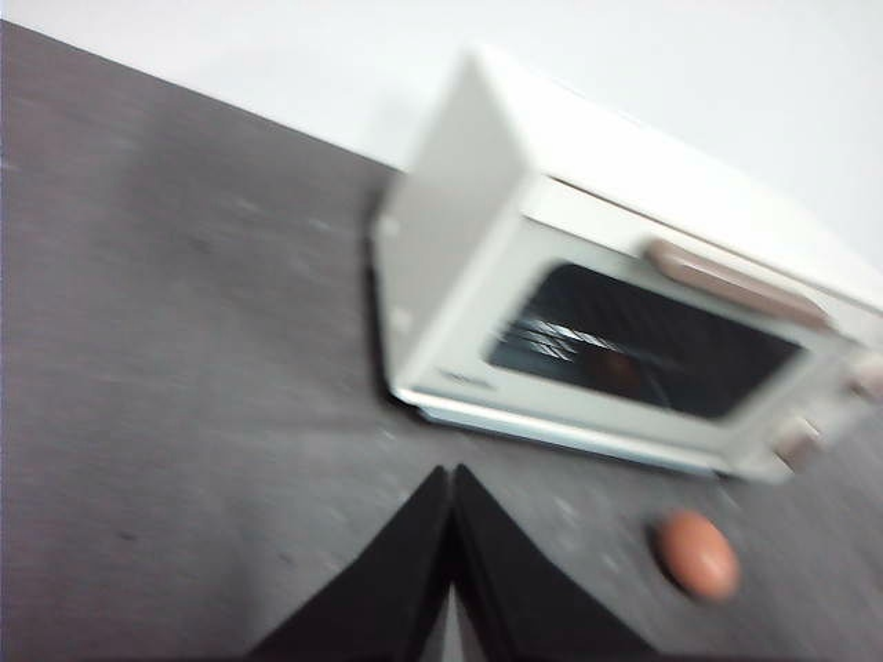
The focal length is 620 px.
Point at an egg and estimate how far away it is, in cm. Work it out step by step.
Location: (697, 555)
Edges: (665, 574), (727, 539)
Size in pixels = √((727 - 665)² + (574 - 539)²) = 71 px
True size ≈ 5.0 cm
Depth = focal length × true size / size in pixels = 620 × 5.0 / 71 = 43.7 cm
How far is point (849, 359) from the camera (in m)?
0.452
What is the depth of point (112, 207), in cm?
45.8
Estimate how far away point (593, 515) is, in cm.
45.0
